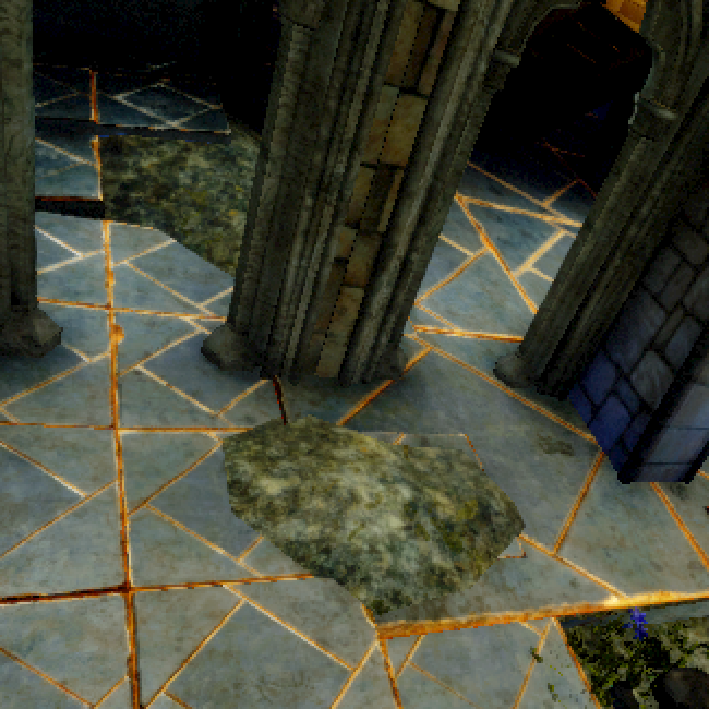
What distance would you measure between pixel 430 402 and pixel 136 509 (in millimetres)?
2165

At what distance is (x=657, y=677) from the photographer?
141 inches

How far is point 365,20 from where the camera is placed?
3.56 meters

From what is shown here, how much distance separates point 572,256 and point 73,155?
3.87 meters

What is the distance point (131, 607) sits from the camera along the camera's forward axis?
3172mm

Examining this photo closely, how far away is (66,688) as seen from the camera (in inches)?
111

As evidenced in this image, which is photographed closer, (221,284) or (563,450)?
(563,450)

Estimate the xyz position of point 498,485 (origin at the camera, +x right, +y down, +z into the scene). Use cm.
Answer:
(96, 87, 446)

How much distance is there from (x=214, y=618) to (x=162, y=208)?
368cm

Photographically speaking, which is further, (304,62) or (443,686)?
(304,62)

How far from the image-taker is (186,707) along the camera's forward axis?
2.83 m

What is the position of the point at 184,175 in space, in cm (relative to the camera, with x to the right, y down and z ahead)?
(-130, -138, 620)

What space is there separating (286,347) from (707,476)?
348 cm

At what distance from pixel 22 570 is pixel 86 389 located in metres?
1.28

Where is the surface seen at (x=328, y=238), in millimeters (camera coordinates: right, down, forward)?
(-113, -623, 4151)

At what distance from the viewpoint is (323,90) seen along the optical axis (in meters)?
3.83

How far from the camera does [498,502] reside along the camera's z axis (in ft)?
14.0

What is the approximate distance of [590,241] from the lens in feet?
15.9

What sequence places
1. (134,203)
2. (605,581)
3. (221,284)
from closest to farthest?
(605,581), (221,284), (134,203)

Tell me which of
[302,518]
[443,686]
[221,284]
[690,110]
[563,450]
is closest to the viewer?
[443,686]

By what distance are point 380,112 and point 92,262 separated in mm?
2425

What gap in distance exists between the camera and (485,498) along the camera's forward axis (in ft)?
13.9

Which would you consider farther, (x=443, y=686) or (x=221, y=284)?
(x=221, y=284)
